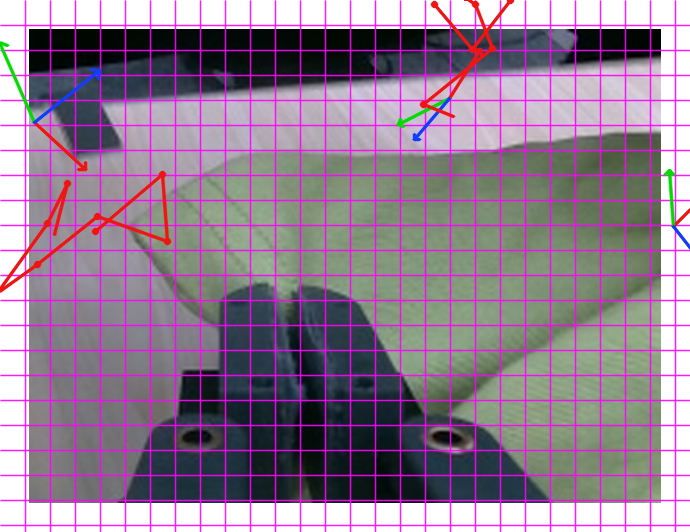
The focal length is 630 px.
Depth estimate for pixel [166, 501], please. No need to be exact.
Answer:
The camera is 6 centimetres from pixel [166, 501].
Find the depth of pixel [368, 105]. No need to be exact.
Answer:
Maybe 33 centimetres.
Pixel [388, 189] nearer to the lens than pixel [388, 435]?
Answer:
No
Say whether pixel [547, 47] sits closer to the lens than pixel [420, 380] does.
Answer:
No
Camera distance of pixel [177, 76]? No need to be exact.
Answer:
136 centimetres.
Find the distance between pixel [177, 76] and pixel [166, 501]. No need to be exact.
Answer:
They're about 142 centimetres apart.
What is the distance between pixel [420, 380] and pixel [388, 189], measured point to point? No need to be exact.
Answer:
Roughly 7 centimetres in a straight line.
